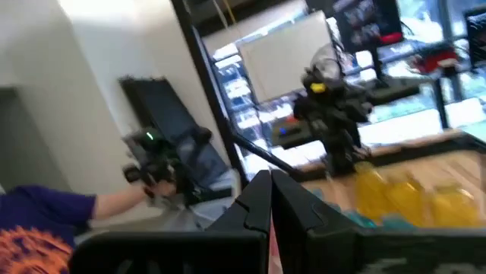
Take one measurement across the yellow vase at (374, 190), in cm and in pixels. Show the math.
Physical size ≈ 5.6 cm
Edges: (356, 192), (385, 190)
Size in the image = √((385 − 356)² + (192 − 190)²) = 29 px
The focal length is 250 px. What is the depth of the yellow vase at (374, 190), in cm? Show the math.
Depth = focal length × physical size ÷ size in the image = 250 × 5.6 ÷ 29 = 48.3 cm
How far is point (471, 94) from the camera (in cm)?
281.5
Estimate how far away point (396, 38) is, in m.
1.153
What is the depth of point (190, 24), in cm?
77.2
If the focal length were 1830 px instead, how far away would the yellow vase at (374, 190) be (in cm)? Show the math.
Depth = focal length × physical size ÷ size in the image = 1830 × 5.6 ÷ 29 = 353.4 cm
